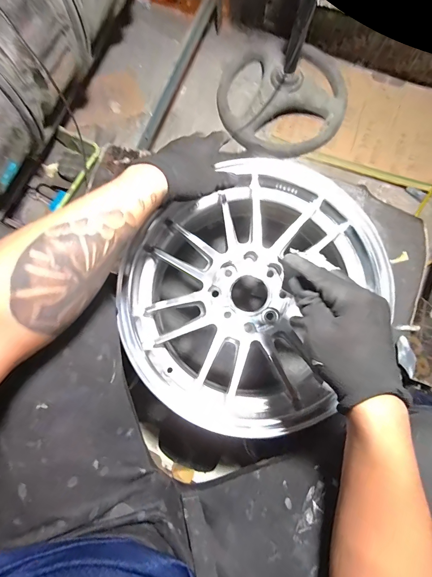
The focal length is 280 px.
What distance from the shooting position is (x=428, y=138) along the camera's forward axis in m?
0.89

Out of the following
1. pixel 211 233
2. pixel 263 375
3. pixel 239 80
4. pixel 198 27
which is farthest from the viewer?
pixel 239 80

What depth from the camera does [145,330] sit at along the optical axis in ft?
1.48

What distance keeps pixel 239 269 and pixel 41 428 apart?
330mm

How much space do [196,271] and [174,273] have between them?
0.18 m

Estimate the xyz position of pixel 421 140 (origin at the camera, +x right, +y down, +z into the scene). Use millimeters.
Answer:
(652, -471, 884)

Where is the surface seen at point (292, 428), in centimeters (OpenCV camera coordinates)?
(10.6, 19.4, 38.4)

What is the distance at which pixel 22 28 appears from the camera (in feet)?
1.71

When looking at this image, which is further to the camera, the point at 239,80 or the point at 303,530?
the point at 239,80

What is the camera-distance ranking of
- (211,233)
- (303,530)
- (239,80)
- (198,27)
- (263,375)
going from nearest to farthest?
(303,530)
(263,375)
(211,233)
(198,27)
(239,80)

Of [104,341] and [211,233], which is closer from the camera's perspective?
[104,341]

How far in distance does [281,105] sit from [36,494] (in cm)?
105.6

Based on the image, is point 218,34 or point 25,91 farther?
point 218,34

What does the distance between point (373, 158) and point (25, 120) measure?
37.18 inches

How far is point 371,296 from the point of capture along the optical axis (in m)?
0.24

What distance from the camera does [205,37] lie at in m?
0.96

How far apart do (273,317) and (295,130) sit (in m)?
0.72

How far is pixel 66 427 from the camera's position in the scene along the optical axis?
12.03 inches

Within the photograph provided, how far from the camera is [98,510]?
0.34m

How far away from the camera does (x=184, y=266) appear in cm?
44.4

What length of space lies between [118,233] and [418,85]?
118.3cm

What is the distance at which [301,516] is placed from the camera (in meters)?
0.30

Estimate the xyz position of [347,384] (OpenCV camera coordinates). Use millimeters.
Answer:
(104, 76, 220)
